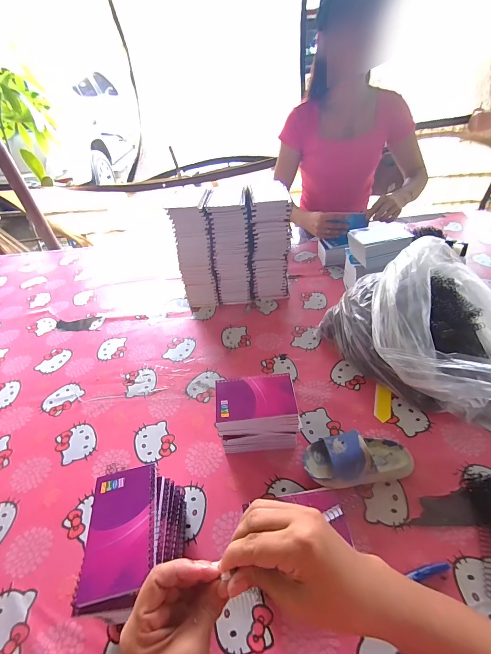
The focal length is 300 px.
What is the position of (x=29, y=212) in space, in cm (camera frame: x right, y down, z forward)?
(-101.6, -53.9, 139.7)

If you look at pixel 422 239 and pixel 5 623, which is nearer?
pixel 5 623

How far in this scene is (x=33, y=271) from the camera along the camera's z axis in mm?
1123

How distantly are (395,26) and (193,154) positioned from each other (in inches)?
66.74

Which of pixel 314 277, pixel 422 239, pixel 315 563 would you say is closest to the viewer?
pixel 315 563

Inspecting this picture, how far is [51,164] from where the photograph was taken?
7.127 ft

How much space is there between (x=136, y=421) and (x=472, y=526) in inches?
23.22

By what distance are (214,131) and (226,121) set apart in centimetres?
7.8

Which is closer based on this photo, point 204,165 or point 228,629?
point 228,629

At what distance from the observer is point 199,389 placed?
2.150ft

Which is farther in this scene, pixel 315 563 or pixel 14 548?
pixel 14 548

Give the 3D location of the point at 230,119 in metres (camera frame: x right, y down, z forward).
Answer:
(-0.078, -1.078, 1.541)

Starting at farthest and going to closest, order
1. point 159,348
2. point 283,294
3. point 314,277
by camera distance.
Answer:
point 314,277
point 283,294
point 159,348

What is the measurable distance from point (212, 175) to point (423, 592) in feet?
6.100

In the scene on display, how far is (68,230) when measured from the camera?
1802 millimetres

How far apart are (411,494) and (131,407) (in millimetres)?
544

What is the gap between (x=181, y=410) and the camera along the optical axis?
2.045 ft

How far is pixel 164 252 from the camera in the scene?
1201 mm

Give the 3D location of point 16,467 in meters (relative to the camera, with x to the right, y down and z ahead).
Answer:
(-0.432, 0.265, 0.561)

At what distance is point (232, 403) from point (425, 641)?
328 mm

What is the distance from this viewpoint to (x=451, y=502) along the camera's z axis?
1.513 ft

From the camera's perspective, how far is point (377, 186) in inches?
67.20

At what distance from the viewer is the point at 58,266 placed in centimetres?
114.4
